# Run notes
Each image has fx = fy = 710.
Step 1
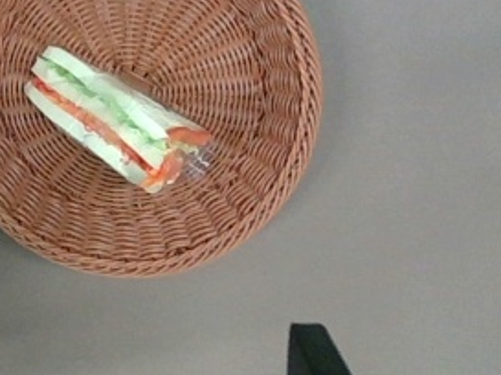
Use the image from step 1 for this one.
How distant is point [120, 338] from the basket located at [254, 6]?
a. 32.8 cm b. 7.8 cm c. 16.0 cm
a.

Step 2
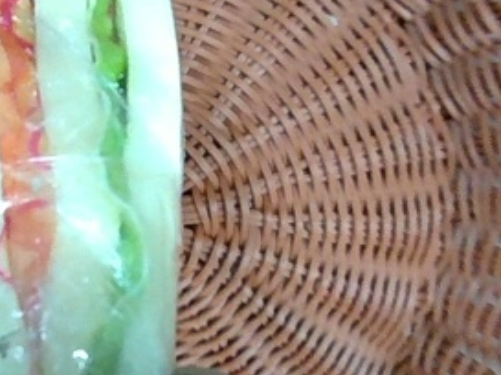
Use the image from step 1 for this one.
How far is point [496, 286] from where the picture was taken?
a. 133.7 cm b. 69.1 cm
b.

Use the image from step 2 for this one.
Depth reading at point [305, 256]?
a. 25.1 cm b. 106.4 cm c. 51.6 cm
a.

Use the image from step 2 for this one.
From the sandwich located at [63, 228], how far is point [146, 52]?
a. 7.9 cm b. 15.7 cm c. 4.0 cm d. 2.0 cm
c.

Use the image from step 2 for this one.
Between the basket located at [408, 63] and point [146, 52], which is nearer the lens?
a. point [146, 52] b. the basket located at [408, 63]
a.

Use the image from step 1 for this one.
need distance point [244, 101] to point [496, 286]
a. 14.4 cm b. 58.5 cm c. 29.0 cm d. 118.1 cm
c.

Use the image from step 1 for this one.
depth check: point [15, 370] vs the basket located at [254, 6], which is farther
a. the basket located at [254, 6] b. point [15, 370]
b.

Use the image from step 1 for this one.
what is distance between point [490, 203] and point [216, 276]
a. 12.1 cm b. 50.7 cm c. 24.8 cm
c.

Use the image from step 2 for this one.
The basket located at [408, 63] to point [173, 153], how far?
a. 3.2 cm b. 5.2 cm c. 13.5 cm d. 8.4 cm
c.

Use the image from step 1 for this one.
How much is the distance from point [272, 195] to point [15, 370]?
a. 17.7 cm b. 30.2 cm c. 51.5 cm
b.

